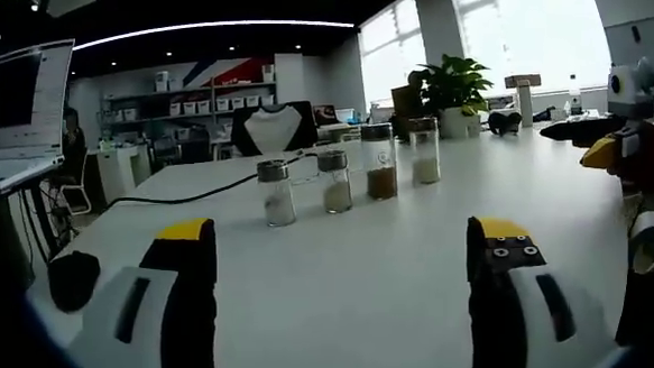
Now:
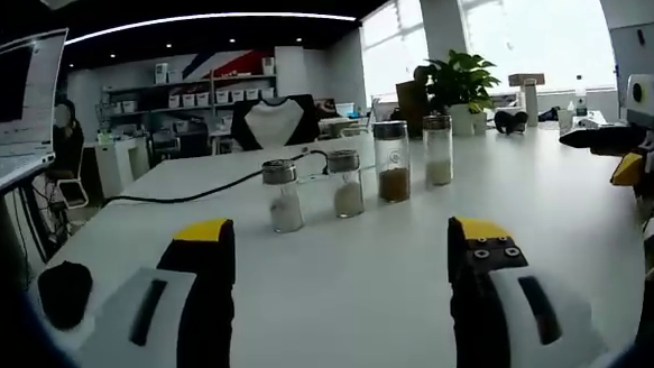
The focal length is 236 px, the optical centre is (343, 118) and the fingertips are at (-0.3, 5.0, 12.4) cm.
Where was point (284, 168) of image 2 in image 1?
[277, 167]
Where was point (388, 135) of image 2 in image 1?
[375, 136]
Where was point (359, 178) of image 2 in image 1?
[347, 177]
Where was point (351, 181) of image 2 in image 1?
[340, 179]
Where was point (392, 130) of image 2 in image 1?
[378, 132]
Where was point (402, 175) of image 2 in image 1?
[389, 174]
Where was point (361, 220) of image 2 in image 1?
[350, 216]
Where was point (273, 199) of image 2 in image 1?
[267, 196]
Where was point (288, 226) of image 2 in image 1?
[281, 220]
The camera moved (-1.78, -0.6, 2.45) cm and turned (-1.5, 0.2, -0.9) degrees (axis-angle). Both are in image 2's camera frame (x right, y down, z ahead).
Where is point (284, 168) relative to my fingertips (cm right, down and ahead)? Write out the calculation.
Same point in image 1: (277, 167)
Lens distortion: small
Corrected for the turn = (277, 167) rotated by (1.5, -0.2, 0.9) degrees = (276, 160)
Shift in x = 276 - 284 = -8 px, too small to triangulate
Estimated depth ≈ 27.2 cm
Right of the camera ≈ -7.0 cm
Down from the camera ≈ 6.0 cm
Offset = (right, down, depth) - fingertips = (-7.0, 6.0, 27.2) - (-0.3, 5.0, 12.4) = (-6.7, 1.0, 14.8) cm
If I closed now, would that point be between the fingertips? no
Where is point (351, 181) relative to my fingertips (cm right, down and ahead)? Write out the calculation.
Same point in image 1: (340, 179)
Lens distortion: small
Corrected for the turn = (340, 179) rotated by (1.5, -0.2, 0.9) degrees = (338, 172)
Shift in x = 338 - 351 = -13 px
Pixels from centre = 338 - 343 = -5 px
Depth = (focal length × move right - pixels from centre × move ahead) / shift = (236 × (-1.78) - (-5) × 2.45) / (-13) = (-420.08 - (-12.25)) / (-13) = -407.83 / (-13) = 31.4 cm
Right of the camera = (x - centre x) × depth / focal length = (351 - 343) × 31.4 / 236 = 1.1 cm
Down from the camera = (y - centre y) × depth / focal length = (181 - 118) × 31.4 / 236 = 8.4 cm
Offset = (right, down, depth) - fingertips = (1.1, 8.4, 31.4) - (-0.3, 5.0, 12.4) = (1.4, 3.4, 19.0) cm
If I closed now, would that point be between the fingertips? no
